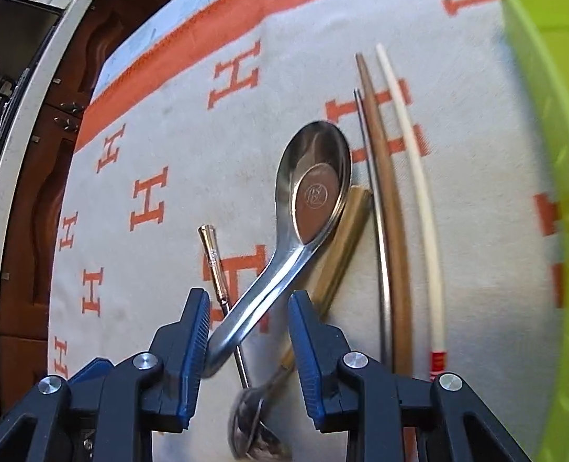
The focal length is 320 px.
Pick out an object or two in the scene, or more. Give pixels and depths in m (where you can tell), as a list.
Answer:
- thin rose-gold-handled utensil (214, 255): 0.177 m
- small spoon (257, 433): 0.129 m
- steel soup spoon (316, 188): 0.143 m
- green slotted tray (546, 125)

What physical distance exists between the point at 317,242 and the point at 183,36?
0.27 meters

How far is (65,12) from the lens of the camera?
474 millimetres

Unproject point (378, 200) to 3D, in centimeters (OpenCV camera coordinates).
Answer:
(4.0, -1.3, 13.3)

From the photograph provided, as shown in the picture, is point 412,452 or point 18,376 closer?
point 412,452

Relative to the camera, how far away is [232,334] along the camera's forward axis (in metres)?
0.12

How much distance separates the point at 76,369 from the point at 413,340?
30.2cm

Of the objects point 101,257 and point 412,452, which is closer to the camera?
point 412,452

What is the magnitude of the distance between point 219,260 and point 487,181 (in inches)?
5.49

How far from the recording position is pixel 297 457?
0.400 ft

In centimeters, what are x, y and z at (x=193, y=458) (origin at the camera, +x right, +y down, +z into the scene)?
(-5.0, 13.7, 15.2)

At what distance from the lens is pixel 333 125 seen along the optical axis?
143 mm

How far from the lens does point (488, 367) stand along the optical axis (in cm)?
9.4

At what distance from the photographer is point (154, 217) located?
0.714ft

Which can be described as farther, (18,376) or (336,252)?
(18,376)

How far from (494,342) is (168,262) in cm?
18.7

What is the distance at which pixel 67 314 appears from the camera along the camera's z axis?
0.904 ft

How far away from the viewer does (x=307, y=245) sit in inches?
5.36
